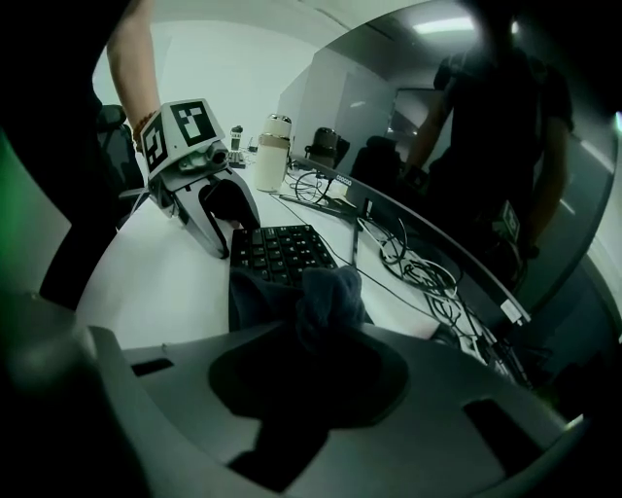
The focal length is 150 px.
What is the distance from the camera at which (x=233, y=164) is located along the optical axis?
57.0 centimetres

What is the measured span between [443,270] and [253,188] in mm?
545

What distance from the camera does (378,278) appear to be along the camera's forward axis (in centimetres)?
22.5

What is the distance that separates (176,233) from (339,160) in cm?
32.1

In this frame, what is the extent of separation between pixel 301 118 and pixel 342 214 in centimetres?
34.1

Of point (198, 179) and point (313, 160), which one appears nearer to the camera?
point (198, 179)

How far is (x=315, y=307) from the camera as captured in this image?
0.09 metres

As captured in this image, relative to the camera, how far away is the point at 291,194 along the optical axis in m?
0.44

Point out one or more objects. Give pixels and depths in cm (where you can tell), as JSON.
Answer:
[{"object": "white worktop", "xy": [160, 287]}, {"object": "black computer keyboard", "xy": [280, 250], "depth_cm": 18.6}, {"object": "bunched dark grey cloth", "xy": [328, 295], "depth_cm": 9.7}]

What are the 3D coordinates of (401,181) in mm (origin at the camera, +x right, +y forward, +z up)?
(118, 163, 84)

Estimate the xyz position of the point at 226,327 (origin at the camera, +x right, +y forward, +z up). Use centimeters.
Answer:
(-7.6, 11.3, -7.4)

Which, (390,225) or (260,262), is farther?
(390,225)

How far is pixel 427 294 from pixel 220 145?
0.40m

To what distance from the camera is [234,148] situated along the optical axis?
1.09m

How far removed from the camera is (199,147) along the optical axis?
130mm

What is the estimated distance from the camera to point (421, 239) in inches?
11.61

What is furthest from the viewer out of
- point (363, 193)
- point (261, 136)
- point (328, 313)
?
point (261, 136)

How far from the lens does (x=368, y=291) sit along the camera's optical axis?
7.79 inches
